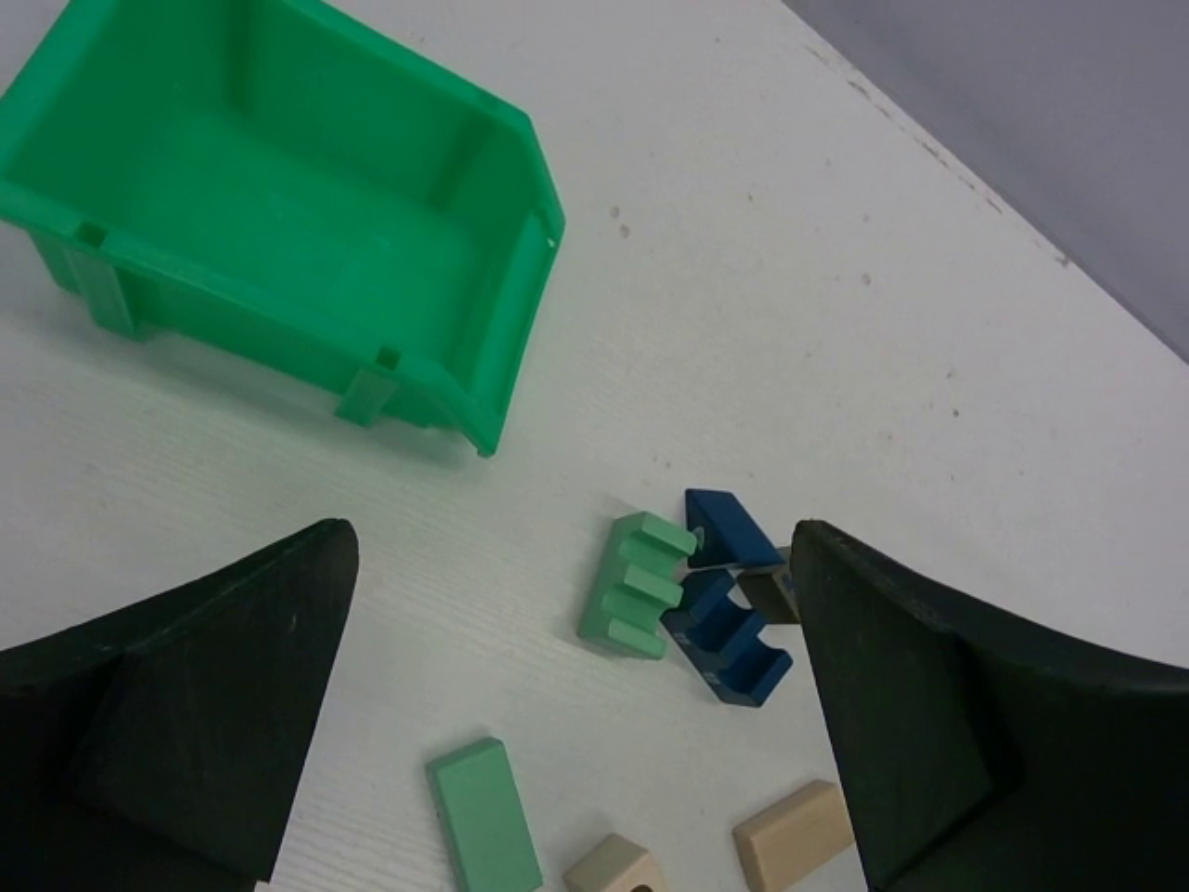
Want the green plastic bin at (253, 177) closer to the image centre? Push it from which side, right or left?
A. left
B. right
A. left
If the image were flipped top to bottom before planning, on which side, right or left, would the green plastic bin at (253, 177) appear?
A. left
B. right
A. left
